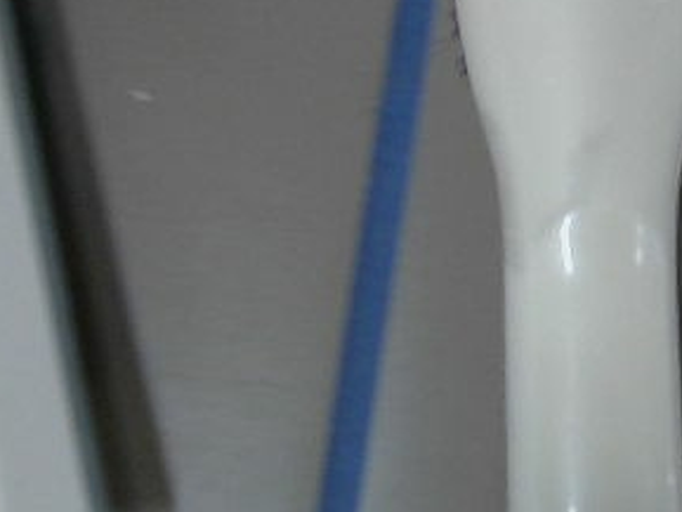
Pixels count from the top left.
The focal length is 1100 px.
what is distance of the spot at pixel column 43, row 83 to the camera
I need it in centimetres.
26.8 cm
How far does the spot at pixel column 225, row 133 lie from the point of view of this shot? I need it in centimetres.
26.6 cm
What's the range from the camera to the spot at pixel column 215, row 385? I need it in centimetres.
26.4 cm
